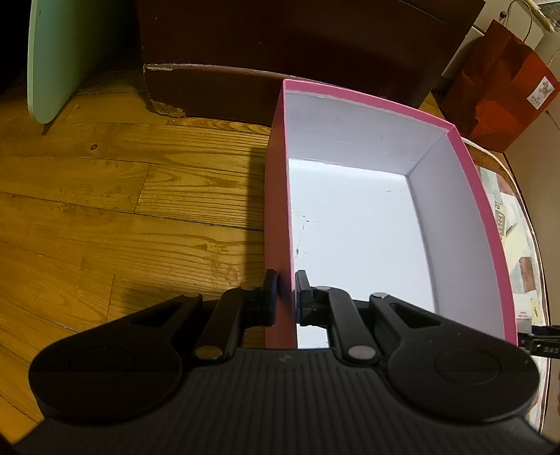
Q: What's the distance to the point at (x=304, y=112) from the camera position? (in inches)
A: It's roughly 9.4 inches from the lens.
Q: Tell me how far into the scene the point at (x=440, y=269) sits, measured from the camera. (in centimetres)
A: 25.5 centimetres, roughly.
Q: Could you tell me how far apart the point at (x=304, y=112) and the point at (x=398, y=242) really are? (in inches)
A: Estimated: 6.9 inches.
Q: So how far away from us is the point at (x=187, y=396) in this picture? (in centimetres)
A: Somewhere near 4.3 centimetres.
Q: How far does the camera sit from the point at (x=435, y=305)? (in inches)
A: Roughly 9.9 inches.
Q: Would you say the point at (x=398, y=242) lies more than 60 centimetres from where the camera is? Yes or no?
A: no
